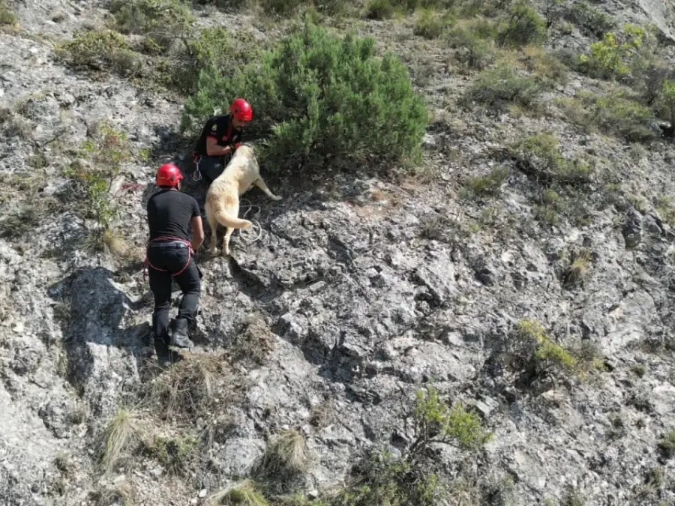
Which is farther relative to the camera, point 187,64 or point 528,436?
point 187,64

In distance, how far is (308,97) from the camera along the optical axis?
729 cm

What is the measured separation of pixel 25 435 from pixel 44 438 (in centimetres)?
16

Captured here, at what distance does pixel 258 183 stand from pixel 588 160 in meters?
4.88

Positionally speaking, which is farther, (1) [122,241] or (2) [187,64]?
(2) [187,64]

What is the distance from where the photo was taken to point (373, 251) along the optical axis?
6.60 m

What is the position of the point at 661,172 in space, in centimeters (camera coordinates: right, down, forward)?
(491, -123, 930)

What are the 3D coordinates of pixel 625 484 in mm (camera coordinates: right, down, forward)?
(2761, 2232, 5880)

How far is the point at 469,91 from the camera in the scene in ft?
31.1

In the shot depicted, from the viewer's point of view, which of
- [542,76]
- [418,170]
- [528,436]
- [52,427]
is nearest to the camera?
[52,427]

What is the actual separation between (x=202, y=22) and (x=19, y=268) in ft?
21.0

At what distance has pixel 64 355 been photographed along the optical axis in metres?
5.29

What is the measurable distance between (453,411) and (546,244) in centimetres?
305

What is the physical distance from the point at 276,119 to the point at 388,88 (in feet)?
4.91

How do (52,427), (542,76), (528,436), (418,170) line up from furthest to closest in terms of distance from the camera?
(542,76), (418,170), (528,436), (52,427)

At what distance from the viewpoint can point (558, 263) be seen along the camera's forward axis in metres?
7.31

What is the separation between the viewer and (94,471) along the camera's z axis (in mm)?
4662

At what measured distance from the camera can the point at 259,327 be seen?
5.82 metres

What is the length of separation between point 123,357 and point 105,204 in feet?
5.79

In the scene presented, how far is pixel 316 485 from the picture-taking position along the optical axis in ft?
16.3

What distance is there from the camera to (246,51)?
9.45 metres

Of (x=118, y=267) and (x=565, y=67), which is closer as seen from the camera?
(x=118, y=267)

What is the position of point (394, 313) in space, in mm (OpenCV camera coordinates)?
(581, 621, 6094)
